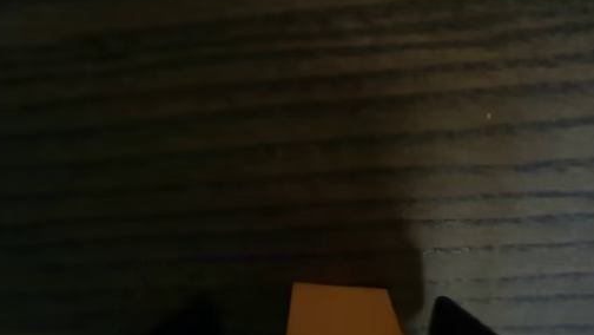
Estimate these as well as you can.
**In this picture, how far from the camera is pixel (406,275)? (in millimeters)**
101 millimeters

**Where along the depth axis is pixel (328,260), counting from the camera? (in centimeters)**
10.2 centimeters

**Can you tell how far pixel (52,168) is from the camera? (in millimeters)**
102 millimeters

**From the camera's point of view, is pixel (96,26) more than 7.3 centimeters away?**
yes

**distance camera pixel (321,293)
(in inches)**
3.8 inches

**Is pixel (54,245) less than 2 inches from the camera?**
no

